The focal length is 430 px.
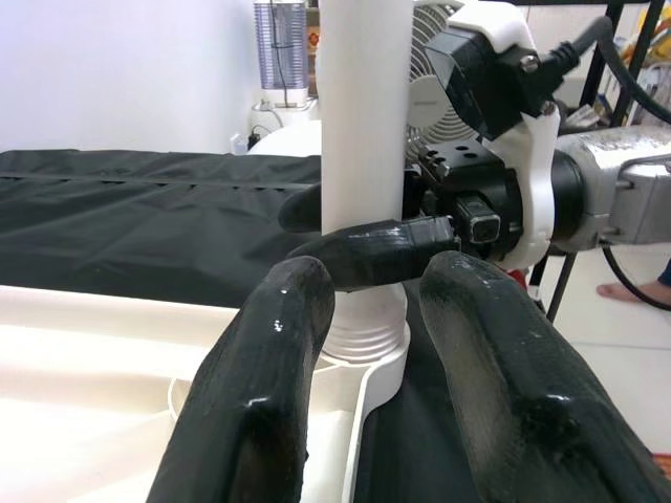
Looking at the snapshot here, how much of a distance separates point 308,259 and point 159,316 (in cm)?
16.9

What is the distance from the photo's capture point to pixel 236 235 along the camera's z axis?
403 mm

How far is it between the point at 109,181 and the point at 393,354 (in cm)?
47.8

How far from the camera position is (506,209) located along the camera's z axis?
0.596 feet

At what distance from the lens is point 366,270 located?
0.17m

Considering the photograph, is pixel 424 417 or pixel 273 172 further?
pixel 273 172

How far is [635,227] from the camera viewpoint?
0.658 ft

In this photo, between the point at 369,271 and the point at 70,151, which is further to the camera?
the point at 70,151

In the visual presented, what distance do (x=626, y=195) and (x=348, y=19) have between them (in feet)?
0.49

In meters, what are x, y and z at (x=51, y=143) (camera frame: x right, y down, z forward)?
(-0.439, -0.171, 0.640)

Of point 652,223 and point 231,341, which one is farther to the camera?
point 652,223

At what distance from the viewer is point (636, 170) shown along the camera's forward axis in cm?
19.2

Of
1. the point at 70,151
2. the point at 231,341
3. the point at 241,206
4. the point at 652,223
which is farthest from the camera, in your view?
the point at 70,151

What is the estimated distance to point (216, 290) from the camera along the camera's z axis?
12.80 inches

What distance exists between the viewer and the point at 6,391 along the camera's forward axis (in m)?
0.22

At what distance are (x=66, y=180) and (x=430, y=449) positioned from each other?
0.56 m

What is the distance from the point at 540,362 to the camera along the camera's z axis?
59 millimetres

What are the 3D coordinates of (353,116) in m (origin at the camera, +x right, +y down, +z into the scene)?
(0.006, -0.056, 0.171)

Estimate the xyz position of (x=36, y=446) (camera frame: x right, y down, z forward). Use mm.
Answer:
(-141, 90, 196)

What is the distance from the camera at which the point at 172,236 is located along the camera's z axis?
0.41m

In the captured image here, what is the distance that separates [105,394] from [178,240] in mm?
205

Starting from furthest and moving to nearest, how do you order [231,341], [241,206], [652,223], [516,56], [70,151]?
[70,151], [241,206], [652,223], [516,56], [231,341]

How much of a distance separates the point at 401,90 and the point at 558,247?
0.12 meters
